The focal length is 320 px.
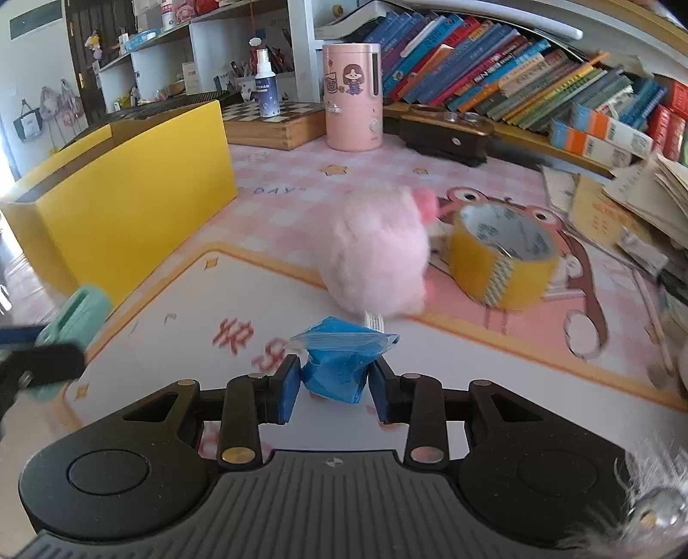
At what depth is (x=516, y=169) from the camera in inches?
15.22

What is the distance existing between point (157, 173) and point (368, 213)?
0.196 m

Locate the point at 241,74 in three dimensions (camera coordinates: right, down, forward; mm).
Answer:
(-254, -593, 732)

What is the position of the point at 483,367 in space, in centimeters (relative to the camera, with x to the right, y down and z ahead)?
(9.3, 5.0, 17.7)

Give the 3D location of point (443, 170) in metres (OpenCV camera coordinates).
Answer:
(0.143, -0.150, 0.380)

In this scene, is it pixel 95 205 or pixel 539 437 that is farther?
pixel 95 205

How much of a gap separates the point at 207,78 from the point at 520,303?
3.086 feet

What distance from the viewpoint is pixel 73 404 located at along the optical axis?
164 millimetres

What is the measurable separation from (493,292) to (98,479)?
0.739 ft

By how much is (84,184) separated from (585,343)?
0.383 m

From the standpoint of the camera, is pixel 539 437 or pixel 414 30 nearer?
pixel 539 437

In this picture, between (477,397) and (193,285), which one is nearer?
(477,397)

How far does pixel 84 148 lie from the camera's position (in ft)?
1.054

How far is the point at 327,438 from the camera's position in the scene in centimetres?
15.4

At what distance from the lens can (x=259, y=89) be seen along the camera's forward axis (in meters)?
0.429

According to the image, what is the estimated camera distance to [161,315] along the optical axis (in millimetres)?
223

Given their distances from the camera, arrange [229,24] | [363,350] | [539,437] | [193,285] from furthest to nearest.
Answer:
1. [229,24]
2. [193,285]
3. [363,350]
4. [539,437]

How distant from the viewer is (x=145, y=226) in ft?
0.795

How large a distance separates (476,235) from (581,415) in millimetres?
167

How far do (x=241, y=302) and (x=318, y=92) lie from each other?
19.18 inches

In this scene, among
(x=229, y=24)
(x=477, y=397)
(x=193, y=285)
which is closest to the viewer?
(x=477, y=397)

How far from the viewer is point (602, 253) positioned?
246 millimetres

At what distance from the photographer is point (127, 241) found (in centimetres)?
22.8
